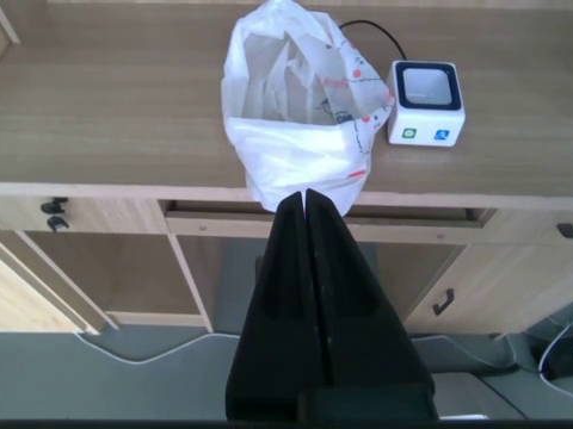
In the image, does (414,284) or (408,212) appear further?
(414,284)

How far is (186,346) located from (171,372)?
0.076 metres

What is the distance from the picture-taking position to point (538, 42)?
2.408ft

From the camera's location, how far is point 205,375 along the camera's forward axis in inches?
39.70

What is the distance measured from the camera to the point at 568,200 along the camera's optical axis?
0.538 meters

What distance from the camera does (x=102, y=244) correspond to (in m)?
0.946

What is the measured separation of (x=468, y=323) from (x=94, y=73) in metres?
0.931

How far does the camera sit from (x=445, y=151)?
0.566 m

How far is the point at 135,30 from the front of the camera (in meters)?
0.712

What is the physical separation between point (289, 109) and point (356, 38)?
239 mm

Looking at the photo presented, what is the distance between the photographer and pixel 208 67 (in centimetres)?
65.4

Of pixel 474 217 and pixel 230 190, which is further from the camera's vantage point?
pixel 474 217

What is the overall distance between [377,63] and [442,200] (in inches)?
11.15

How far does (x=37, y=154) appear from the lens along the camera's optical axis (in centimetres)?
52.6

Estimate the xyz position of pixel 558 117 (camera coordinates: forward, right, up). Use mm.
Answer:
(621, 403, 145)

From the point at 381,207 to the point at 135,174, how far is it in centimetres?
35.3

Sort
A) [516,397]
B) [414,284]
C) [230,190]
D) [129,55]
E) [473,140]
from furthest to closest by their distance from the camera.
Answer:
1. [516,397]
2. [414,284]
3. [129,55]
4. [473,140]
5. [230,190]

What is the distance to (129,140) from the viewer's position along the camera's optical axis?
0.549 meters

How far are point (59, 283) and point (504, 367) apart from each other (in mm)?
1101

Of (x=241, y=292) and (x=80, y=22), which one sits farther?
(x=241, y=292)

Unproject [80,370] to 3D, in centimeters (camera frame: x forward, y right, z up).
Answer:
(100.2, -53.9, -40.7)

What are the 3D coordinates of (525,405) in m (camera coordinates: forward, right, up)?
(1.009, 0.587, -0.472)

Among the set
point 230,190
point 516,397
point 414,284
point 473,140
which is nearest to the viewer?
point 230,190
